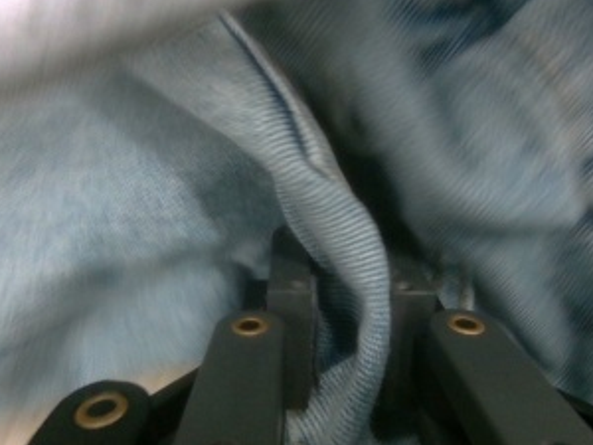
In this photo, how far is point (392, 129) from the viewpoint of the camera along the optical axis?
88 mm

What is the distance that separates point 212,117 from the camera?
3.51 inches

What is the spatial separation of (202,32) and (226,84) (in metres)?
0.012

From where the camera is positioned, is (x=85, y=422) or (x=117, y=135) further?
(x=117, y=135)

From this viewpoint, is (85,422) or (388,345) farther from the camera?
(388,345)

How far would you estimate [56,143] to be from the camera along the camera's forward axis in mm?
96

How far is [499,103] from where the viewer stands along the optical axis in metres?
0.084

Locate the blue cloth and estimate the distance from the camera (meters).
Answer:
(348, 248), 0.081 meters

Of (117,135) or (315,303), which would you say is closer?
(315,303)

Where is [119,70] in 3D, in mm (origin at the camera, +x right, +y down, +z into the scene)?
(-38, -33, 93)

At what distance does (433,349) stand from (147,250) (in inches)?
2.49

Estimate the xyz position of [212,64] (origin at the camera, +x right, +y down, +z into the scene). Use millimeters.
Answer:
(-17, -32, 88)

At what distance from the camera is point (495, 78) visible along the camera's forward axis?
0.277ft

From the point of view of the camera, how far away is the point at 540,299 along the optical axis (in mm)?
88

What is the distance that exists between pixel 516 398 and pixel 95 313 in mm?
82

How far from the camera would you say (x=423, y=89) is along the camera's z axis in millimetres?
86

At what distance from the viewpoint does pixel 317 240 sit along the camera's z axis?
0.085m

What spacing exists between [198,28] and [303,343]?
0.215 ft
